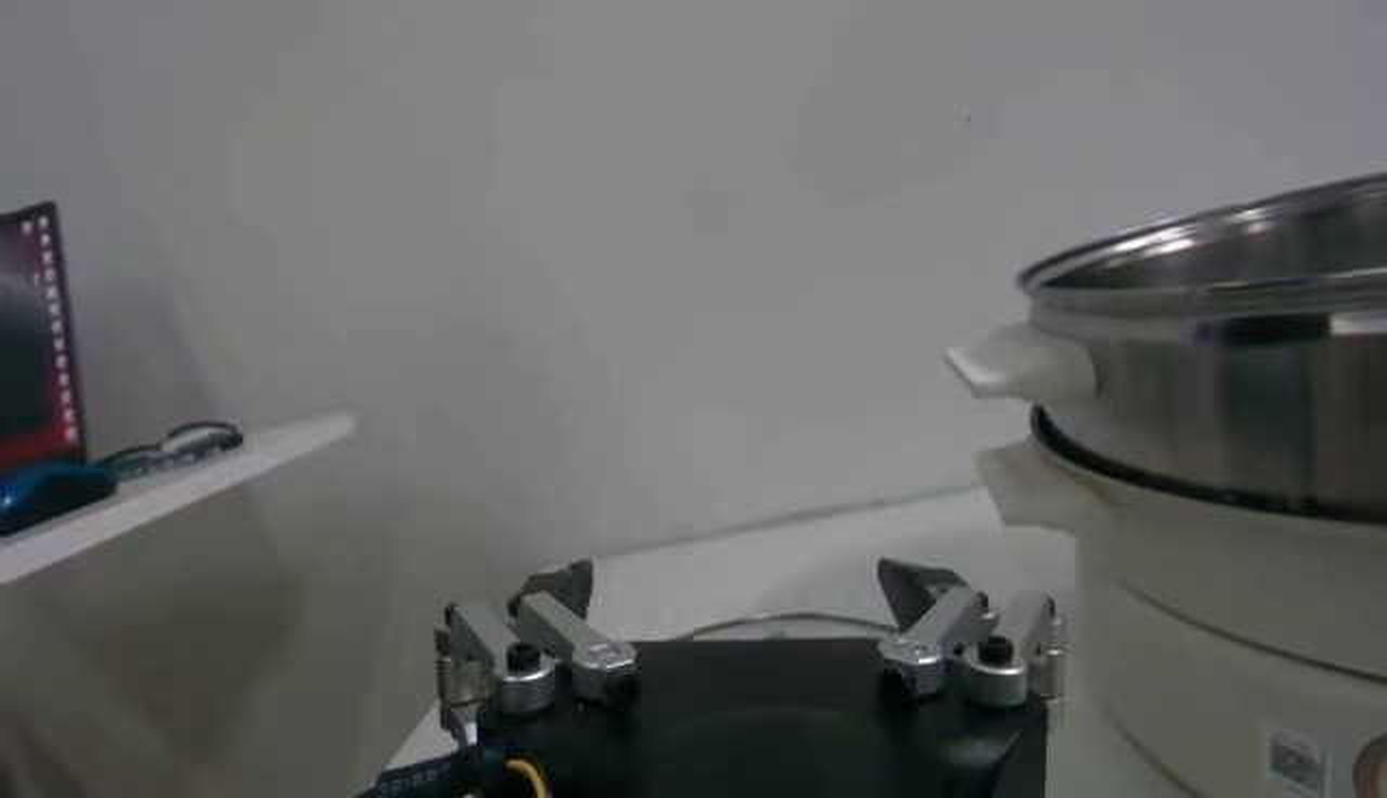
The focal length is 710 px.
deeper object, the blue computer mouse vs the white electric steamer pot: The blue computer mouse
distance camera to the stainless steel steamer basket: 21.8 cm
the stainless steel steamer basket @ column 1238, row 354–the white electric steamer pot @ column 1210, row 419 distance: 2.5 cm
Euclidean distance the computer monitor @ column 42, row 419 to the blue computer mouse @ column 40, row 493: 32.1 cm
